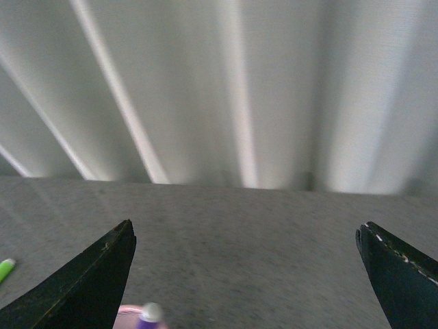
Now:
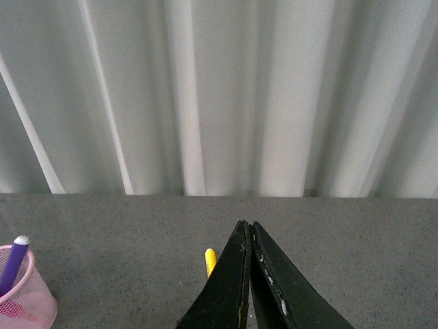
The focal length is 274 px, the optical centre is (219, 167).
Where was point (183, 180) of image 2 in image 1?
[327, 167]
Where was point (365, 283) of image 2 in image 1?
out of view
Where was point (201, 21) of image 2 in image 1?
out of view
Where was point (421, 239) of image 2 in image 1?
out of view
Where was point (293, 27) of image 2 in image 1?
out of view
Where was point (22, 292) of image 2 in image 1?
out of view
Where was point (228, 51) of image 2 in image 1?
out of view
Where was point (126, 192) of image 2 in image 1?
[247, 183]
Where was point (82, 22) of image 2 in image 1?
out of view
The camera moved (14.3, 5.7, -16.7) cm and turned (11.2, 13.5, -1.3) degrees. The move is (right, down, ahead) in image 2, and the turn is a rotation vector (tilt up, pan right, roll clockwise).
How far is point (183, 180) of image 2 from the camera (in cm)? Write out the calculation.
In image 1: (327, 167)
Lens distortion: small
Corrected for the turn = (327, 167) rotated by (-11.2, -13.5, 1.3) degrees = (258, 221)
Shift in x = 258 - 183 = 75 px
Pixels from centre = 258 - 219 = 39 px
Depth = (focal length × move right - pixels from centre × move ahead) / shift = (274 × 14.3 - 39 × (-16.7)) / 75 = (3918.2 - (-651.3)) / 75 = 4569.5 / 75 = 60.9 cm
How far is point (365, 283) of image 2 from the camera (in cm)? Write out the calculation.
In image 1: out of view, so can't triangulate
Depth by eye ≈ 39.7 cm
